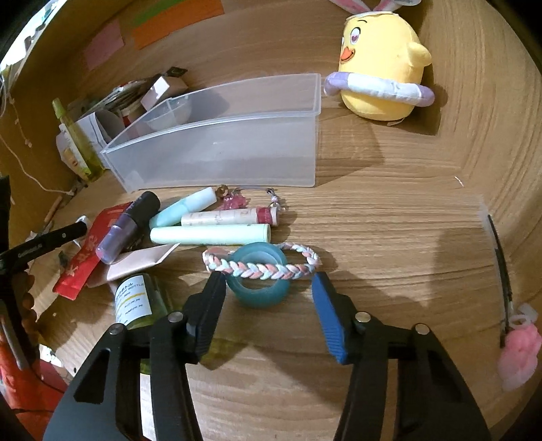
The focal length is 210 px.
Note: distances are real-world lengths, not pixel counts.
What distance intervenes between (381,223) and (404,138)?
166 mm

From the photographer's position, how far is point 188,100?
279 millimetres

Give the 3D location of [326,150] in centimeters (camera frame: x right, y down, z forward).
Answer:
(6.8, -8.5, 22.1)

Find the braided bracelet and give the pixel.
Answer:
[260, 266]

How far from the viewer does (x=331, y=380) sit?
0.086 m

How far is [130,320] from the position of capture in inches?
3.17

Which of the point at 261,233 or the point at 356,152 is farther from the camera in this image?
the point at 356,152

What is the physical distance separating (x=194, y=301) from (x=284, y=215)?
10.4 cm

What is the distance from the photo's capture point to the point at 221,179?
205 millimetres

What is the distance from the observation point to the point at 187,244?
167mm

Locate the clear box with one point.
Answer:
(220, 149)

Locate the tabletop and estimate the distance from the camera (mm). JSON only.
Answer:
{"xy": [389, 230], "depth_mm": 140}

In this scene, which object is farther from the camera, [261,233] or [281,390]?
[261,233]

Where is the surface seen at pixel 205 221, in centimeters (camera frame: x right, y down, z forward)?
(-5.0, -0.3, 16.4)

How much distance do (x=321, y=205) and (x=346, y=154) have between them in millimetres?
84

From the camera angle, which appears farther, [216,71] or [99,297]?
[216,71]

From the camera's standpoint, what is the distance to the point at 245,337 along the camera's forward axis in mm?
112

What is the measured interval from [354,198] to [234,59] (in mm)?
349

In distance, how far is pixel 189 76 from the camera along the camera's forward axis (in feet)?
1.083

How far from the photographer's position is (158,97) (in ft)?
0.979
